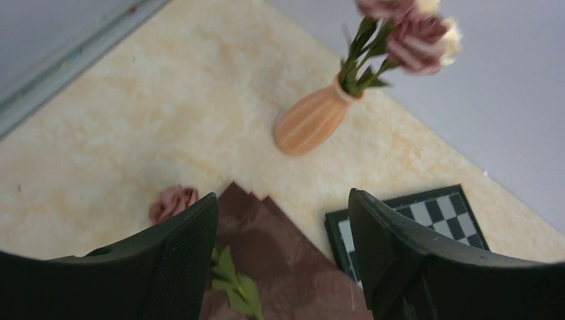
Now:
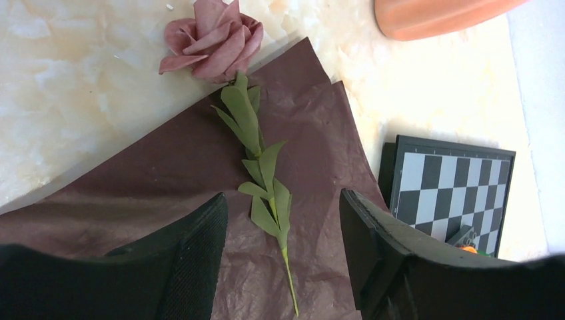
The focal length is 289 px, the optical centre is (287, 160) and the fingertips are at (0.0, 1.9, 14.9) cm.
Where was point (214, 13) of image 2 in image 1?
[169, 195]
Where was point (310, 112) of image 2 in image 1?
[252, 222]
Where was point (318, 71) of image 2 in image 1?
[247, 197]
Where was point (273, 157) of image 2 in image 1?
[229, 257]
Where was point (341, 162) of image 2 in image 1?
[288, 247]
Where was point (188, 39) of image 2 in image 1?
[160, 211]
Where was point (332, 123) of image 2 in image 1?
[271, 223]
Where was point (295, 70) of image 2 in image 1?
[231, 202]
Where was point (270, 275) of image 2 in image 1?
out of view
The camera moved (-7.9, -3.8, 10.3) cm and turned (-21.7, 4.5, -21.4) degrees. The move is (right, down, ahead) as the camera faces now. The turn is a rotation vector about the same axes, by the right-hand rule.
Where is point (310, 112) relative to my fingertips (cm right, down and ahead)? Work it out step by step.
Same point in image 1: (252, 222)
Lens distortion: small
With the camera's turn undone = (252, 222) rotated by (21.7, -4.5, 21.4) degrees = (229, 92)
Shift in x = 229 − 310 = -81 px
Pixels from centre = 229 − 287 = -58 px
Depth = (focal length × move right − pixels from centre × move ahead) ÷ shift = (289 × (-7.9) − (-58) × 10.3) ÷ (-81) = (-2283.1 − (-597.4)) ÷ (-81) = -1685.7 ÷ (-81) = 20.8 cm
Right of the camera = (x − centre x) × depth ÷ focal length = (310 − 287) × 20.8 ÷ 289 = 1.7 cm
Down from the camera = (y − centre y) × depth ÷ focal length = (112 − 160) × 20.8 ÷ 289 = -3.5 cm
Offset = (right, down, depth) − fingertips = (1.7, -3.5, 20.8) − (0.0, 1.9, 14.9) = (1.7, -5.4, 5.9) cm
If I closed now, would that point be between the fingertips? no
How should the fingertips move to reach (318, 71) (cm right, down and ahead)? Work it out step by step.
Same point in image 1: (247, 197)
Lens distortion: small
With the camera's turn undone = (247, 197) rotated by (21.7, -4.5, 21.4) degrees = (232, 65)
Shift in x = 232 − 318 = -86 px
Pixels from centre = 232 − 287 = -55 px
Depth = (focal length × move right − pixels from centre × move ahead) ÷ shift = (289 × (-7.9) − (-55) × 10.3) ÷ (-86) = (-2283.1 − (-566.5)) ÷ (-86) = -1716.6 ÷ (-86) = 20.0 cm
Right of the camera = (x − centre x) × depth ÷ focal length = (318 − 287) × 20.0 ÷ 289 = 2.1 cm
Down from the camera = (y − centre y) × depth ÷ focal length = (71 − 160) × 20.0 ÷ 289 = -6.2 cm
Offset = (right, down, depth) − fingertips = (2.1, -6.2, 20.0) − (0.0, 1.9, 14.9) = (2.1, -8.1, 5.1) cm
If I closed now, would that point be between the fingertips? no
